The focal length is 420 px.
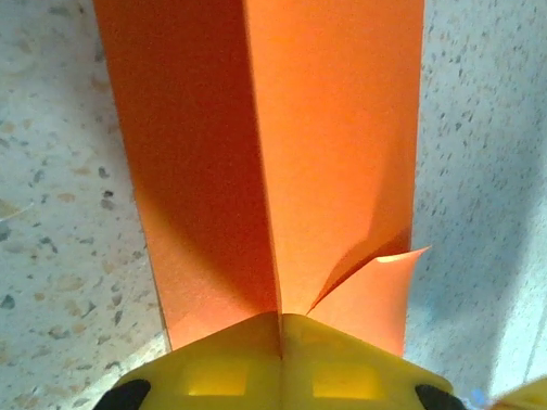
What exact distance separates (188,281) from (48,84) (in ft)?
0.159

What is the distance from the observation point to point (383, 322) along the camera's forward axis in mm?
164

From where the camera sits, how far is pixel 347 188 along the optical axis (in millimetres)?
120

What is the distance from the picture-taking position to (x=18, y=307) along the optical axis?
0.072 meters

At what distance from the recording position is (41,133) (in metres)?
0.066

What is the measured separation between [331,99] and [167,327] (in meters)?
0.066

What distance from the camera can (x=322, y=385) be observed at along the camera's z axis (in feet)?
0.240

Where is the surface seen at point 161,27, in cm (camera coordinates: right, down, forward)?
(-1.9, -3.0, 7.0)

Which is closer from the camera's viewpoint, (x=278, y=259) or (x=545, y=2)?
(x=278, y=259)

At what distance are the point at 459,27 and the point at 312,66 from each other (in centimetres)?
7.4

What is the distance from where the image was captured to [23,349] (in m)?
0.075

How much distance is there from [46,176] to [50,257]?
15 millimetres

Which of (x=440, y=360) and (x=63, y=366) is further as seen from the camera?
(x=440, y=360)

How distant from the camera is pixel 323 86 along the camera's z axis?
0.101 meters

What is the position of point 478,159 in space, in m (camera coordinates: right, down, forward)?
(0.089, -0.020, 0.183)

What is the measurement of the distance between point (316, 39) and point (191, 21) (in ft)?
0.107

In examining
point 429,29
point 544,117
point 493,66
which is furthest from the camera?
point 544,117

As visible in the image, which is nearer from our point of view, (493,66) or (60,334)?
(60,334)

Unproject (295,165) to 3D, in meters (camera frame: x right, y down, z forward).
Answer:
(0.005, -0.010, 0.103)

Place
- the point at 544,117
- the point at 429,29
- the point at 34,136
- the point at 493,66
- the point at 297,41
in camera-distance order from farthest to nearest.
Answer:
the point at 544,117
the point at 493,66
the point at 429,29
the point at 297,41
the point at 34,136

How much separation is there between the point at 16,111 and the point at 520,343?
1.335 ft

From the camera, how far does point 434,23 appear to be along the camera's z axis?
0.420 feet

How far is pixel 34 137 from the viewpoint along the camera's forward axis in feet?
0.213
